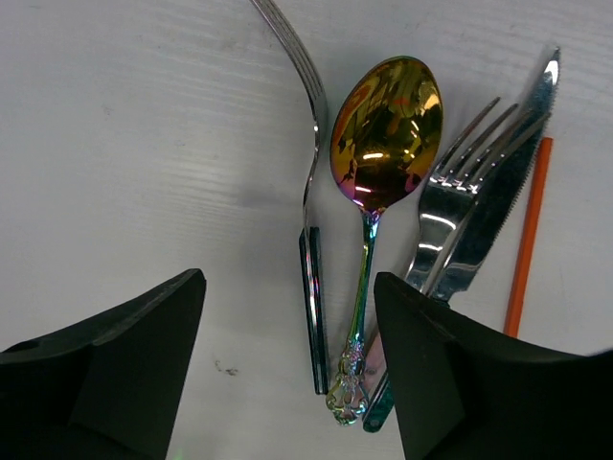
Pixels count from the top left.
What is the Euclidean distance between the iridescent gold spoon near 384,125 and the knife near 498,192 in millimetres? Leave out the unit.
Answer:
73
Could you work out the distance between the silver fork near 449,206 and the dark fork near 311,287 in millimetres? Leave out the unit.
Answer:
77
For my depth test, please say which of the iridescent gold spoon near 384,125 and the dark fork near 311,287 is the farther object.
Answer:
dark fork
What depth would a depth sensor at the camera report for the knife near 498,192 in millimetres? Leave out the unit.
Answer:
164
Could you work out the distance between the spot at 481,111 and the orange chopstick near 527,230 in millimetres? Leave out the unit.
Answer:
63
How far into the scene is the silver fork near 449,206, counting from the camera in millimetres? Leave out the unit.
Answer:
169
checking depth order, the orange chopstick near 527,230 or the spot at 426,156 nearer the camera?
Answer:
spot at 426,156
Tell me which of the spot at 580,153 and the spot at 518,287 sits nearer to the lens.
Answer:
spot at 580,153
